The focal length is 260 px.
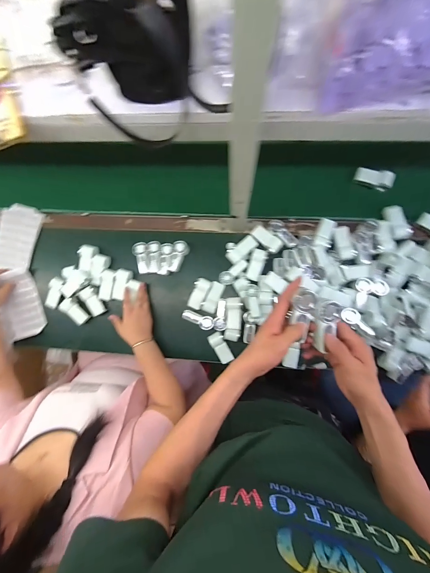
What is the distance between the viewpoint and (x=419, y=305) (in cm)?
70.2

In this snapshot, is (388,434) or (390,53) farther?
(388,434)

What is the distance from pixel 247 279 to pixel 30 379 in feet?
4.691

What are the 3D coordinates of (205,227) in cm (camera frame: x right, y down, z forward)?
(-2.9, -17.7, 80.6)

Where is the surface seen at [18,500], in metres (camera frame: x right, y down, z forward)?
(-0.343, 0.375, 0.430)

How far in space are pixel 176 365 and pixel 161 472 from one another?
20.70 inches

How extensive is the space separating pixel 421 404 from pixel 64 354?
158.7cm

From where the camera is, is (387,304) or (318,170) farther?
(318,170)

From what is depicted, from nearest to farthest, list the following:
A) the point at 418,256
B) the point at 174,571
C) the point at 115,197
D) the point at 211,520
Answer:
the point at 174,571, the point at 211,520, the point at 418,256, the point at 115,197

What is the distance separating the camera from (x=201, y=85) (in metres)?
0.369

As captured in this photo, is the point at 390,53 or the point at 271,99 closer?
the point at 390,53

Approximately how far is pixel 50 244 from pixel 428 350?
1142 mm

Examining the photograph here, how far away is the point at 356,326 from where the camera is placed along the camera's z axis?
705mm

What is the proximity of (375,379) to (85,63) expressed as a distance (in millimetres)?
576

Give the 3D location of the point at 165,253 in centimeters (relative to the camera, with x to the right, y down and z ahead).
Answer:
(-14.7, -9.6, 77.6)

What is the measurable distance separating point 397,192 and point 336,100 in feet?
4.352

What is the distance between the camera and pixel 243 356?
1.418 feet

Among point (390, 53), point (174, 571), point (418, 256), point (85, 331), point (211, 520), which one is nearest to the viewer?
point (174, 571)

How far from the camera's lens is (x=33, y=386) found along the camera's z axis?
1.434 metres

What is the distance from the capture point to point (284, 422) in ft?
1.574

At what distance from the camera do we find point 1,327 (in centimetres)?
78.9

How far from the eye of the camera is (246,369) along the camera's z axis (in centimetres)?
43.0

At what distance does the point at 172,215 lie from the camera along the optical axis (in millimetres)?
832
